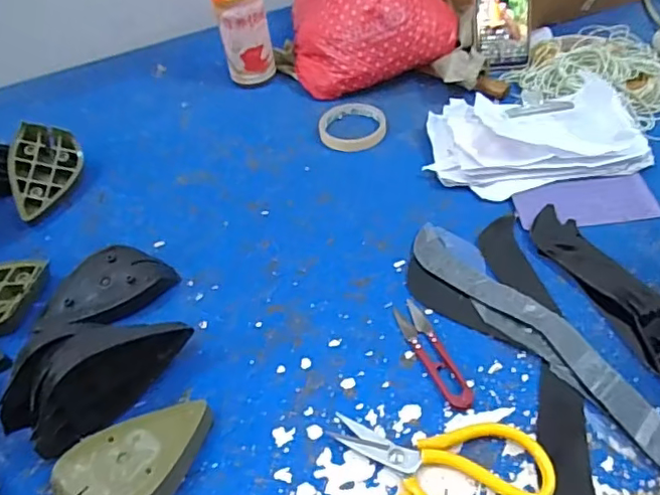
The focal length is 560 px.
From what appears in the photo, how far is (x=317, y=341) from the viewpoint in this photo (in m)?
0.514

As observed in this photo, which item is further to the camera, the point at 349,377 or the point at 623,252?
the point at 623,252

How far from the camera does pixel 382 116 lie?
0.728m

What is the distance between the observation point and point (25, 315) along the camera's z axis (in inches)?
22.25

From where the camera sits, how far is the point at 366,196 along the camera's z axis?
2.093 feet

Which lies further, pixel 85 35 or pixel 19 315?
pixel 85 35

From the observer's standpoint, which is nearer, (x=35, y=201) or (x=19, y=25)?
(x=35, y=201)

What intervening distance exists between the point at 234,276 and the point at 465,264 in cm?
23.3

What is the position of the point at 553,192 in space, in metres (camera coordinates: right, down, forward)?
(0.243, -0.060, 0.598)

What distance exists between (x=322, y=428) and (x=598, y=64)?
57.3cm

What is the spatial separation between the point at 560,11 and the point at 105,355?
77.7 centimetres

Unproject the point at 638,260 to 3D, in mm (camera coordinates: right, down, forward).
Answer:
(302, 12, 534)

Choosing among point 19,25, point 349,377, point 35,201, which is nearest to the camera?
point 349,377

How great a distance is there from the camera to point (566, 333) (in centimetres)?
48.1

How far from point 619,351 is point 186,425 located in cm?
36.6

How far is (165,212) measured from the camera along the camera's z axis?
661 mm

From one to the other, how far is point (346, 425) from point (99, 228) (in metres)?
0.377

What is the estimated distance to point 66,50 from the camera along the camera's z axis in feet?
2.933

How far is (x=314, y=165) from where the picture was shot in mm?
690

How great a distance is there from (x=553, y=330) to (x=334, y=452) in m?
0.217

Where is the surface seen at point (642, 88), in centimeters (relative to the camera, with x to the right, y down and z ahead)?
(39.0, -19.9, 68.1)

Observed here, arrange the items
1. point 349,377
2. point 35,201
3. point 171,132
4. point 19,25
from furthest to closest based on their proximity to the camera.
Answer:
point 19,25, point 171,132, point 35,201, point 349,377

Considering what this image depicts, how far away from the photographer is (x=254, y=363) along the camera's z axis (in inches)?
19.96
